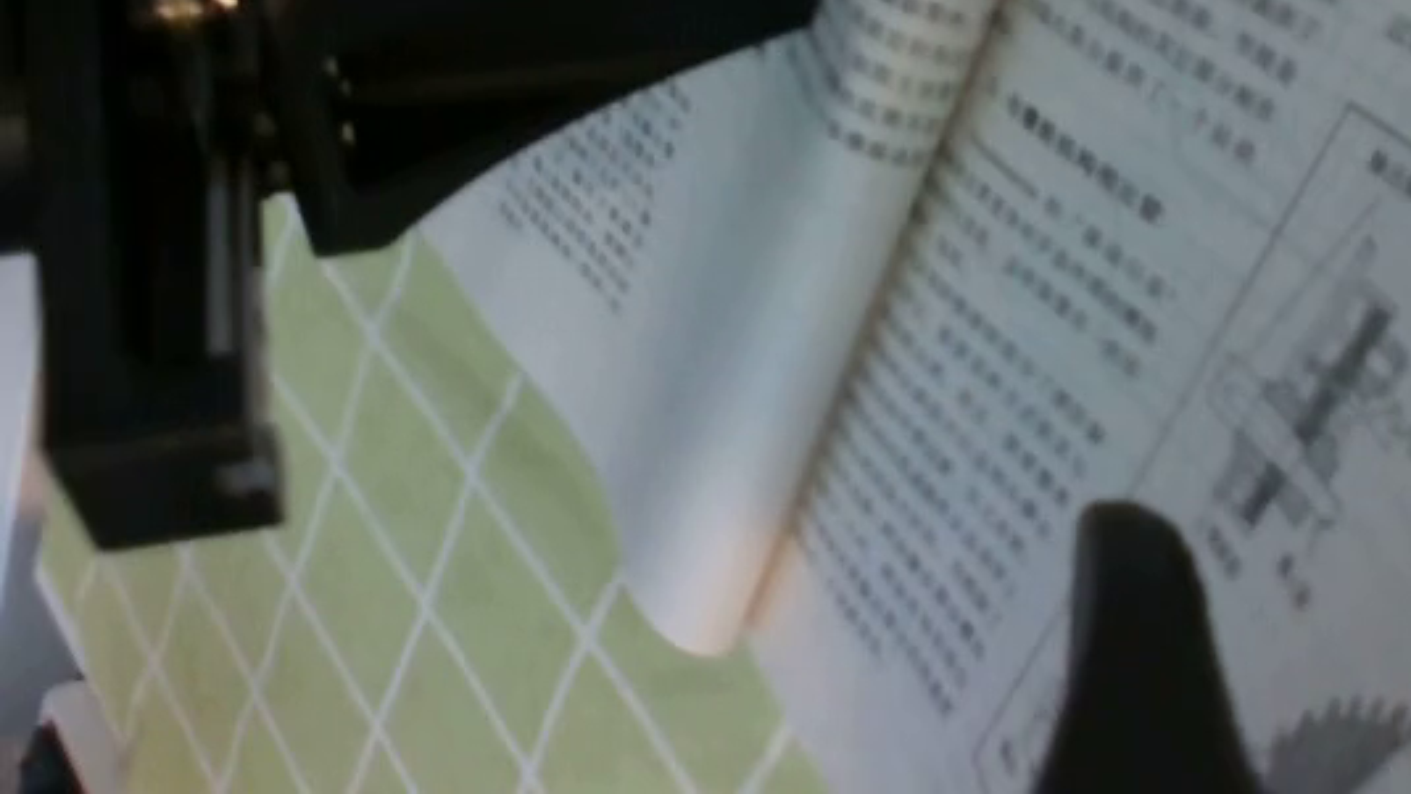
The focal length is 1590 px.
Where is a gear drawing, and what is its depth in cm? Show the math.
Pixel: (1333, 753)
Opposite edges: (1269, 747), (1399, 747)
Size in pixels = 1399 - 1269 = 130 px
True size ≈ 1.7 cm
Distance from the camera = focal length * true size / size in pixels = 1590 * 1.7 / 130 = 20.8 cm
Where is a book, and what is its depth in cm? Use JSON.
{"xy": [1209, 167], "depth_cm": 21.2}
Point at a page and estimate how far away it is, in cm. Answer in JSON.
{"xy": [1298, 251], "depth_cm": 20.3}
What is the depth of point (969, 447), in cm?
24.1
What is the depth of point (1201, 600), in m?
0.10
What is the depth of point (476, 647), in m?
0.36
